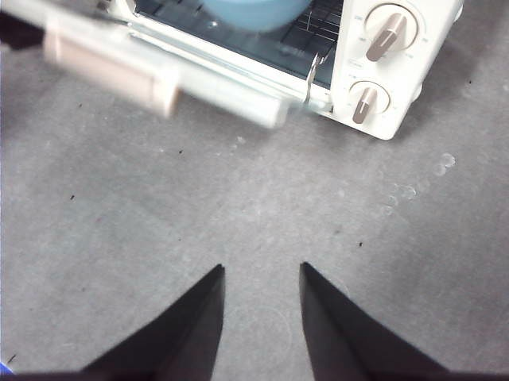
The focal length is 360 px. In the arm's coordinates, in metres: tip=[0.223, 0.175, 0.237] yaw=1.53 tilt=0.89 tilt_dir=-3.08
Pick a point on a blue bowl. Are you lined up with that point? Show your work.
Blue bowl: at (254, 12)
Spot straight below the gripper: (291, 344)
Gap right in the image ≈ -0.014 m
Gap up in the image ≈ 0.227 m
Image right, in the arm's axes = (cos(yaw), sin(yaw)) = (cos(1.53), sin(1.53)) = (0.041, 0.999)
Image up, in the arm's axes = (-sin(yaw), cos(yaw)) = (-0.999, 0.041)
Move = gap right × image right + gap up × image up = -0.014 × (0.041, 0.999) + 0.227 × (-0.999, 0.041) = (-0.227, -0.005) m
Target = tip + move = (0.223, 0.175) + (-0.227, -0.005) = (-0.004, 0.170) m
Length of the move = √((-0.227)² + (-0.005)²) = 0.227 m
Lined up (within 0.02 m)? 0.227 ≥ 0.02, so no
